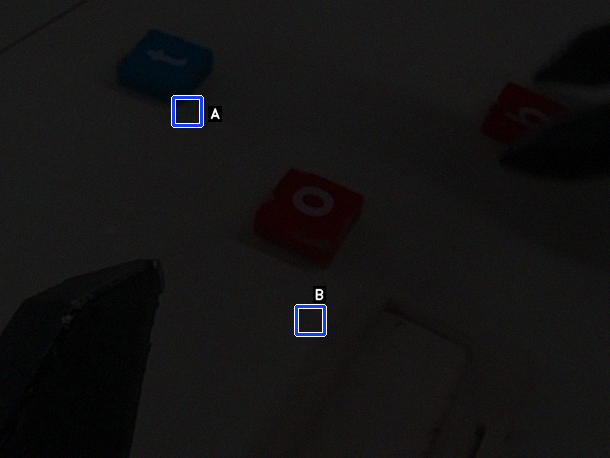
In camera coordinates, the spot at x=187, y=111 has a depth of 27.9 centimeters.
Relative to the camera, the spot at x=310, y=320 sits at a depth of 21.9 centimeters.
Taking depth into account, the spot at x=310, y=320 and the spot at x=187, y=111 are 11.0 centimeters apart.
